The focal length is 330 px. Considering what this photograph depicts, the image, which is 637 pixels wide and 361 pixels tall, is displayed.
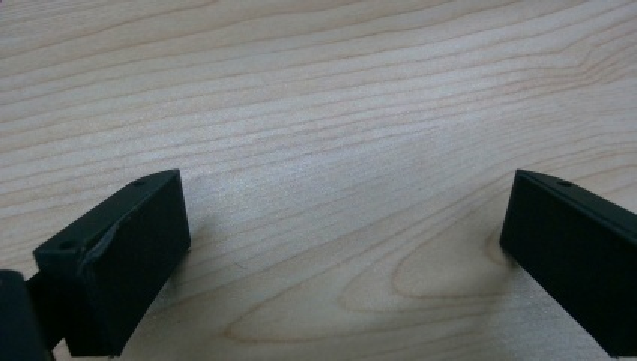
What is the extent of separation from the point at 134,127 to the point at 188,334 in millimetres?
83

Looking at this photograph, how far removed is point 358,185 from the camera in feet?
0.398

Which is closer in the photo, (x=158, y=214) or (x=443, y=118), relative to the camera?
(x=158, y=214)

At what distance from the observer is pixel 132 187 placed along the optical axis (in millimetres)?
79

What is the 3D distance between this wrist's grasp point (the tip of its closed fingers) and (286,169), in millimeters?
26

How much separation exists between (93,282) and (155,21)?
0.143 m

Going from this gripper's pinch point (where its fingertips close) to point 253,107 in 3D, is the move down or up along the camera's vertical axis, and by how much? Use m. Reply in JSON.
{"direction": "up", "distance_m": 0.032}

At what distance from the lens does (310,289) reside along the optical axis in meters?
0.106

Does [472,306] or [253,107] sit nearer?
[472,306]

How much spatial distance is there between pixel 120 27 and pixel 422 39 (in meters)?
0.144

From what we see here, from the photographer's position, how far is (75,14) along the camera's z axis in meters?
0.158

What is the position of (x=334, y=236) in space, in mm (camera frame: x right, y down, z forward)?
(5, 19, 113)

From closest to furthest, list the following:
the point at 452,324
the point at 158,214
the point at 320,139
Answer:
the point at 158,214
the point at 452,324
the point at 320,139

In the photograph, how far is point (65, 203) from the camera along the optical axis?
0.382ft

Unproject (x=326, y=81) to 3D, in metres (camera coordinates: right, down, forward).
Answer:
(0.004, -0.043, 0.142)

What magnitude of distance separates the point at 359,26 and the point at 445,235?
10.6cm

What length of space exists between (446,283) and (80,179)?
0.447 ft

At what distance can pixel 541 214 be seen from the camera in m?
0.080

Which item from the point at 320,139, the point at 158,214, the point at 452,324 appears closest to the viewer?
the point at 158,214

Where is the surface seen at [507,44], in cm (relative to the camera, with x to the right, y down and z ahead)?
(9.0, -6.5, 15.4)

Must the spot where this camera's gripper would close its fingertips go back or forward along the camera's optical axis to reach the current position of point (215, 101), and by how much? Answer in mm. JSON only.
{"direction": "forward", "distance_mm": 25}

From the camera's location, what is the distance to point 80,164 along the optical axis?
4.85 inches

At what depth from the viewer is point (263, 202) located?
11.8cm

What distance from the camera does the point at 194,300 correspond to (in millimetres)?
104

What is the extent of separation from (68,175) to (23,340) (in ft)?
0.311

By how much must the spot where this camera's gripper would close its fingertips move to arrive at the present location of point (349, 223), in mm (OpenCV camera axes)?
(1, 13, 4)
